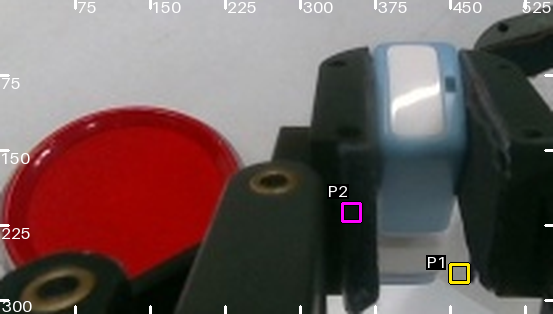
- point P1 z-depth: 200 millimetres
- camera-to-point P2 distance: 88 millimetres
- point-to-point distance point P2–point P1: 129 millimetres
